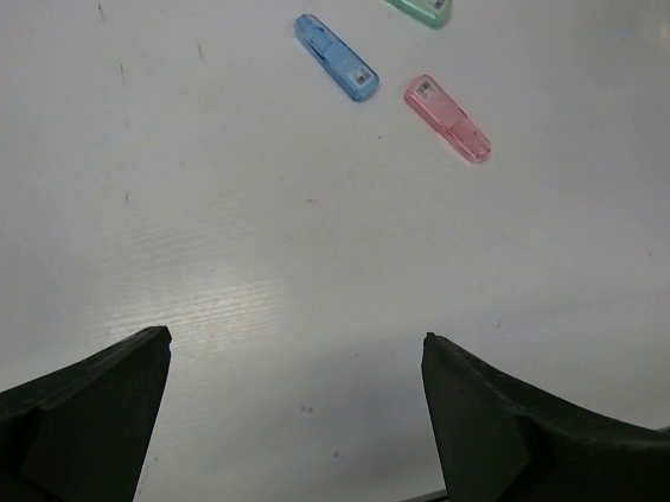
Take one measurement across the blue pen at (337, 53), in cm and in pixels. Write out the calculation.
True size ≈ 2.4 cm
Edge pixels: (324, 67), (346, 45)
Size in the image = sqrt((346 - 324)^2 + (67 - 45)^2) = 31 px
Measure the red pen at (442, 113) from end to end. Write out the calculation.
True size ≈ 8.6 cm
Edge pixels: (412, 83), (488, 158)
Size in the image = sqrt((488 - 412)^2 + (158 - 83)^2) = 107 px
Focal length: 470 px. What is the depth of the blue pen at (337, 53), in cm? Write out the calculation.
Depth = focal length * true size / size in the image = 470 * 2.4 / 31 = 36.4 cm
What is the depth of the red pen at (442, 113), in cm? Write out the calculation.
Depth = focal length * true size / size in the image = 470 * 8.6 / 107 = 37.8 cm
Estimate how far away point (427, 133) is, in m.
0.380
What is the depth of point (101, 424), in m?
0.104
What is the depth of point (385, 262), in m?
0.366
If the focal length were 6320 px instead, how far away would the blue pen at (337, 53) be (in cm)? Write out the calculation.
Depth = focal length * true size / size in the image = 6320 * 2.4 / 31 = 489.3 cm
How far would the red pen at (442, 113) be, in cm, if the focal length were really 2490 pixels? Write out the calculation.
Depth = focal length * true size / size in the image = 2490 * 8.6 / 107 = 200.1 cm
